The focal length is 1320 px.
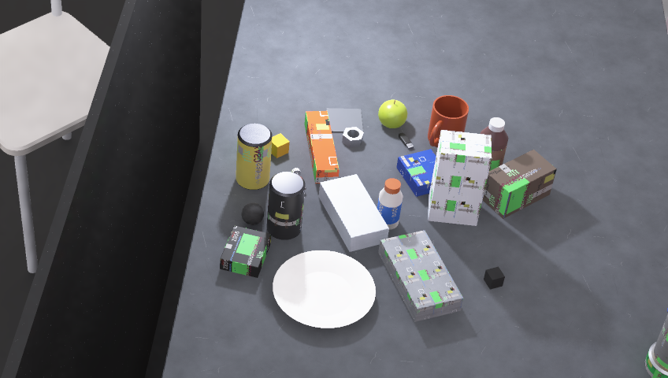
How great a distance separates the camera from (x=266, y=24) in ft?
9.664

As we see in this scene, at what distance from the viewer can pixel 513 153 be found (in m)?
2.705

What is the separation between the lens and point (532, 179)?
254.6cm

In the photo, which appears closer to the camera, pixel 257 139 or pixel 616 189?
pixel 257 139

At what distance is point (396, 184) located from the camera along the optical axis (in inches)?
96.95

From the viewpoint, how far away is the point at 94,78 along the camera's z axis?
3.444 m

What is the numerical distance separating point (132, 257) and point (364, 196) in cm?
63.8

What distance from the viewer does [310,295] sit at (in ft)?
7.801

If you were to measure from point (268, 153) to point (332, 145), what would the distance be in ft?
0.549

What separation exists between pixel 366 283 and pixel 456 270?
0.181 metres

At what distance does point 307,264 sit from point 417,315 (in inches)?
9.00

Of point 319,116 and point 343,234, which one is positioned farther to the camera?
point 319,116

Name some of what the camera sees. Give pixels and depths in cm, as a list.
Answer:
- box [518,183]: 253.3 cm
- tile [344,119]: 273.3 cm

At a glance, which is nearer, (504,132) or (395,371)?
(395,371)

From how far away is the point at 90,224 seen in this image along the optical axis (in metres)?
2.345

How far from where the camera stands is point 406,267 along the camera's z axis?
240.2cm

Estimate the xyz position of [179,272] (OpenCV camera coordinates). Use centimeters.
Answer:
(-42.1, 22.9, 359.7)

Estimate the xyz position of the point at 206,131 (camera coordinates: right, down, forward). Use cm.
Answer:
(-38.8, -17.4, 401.4)
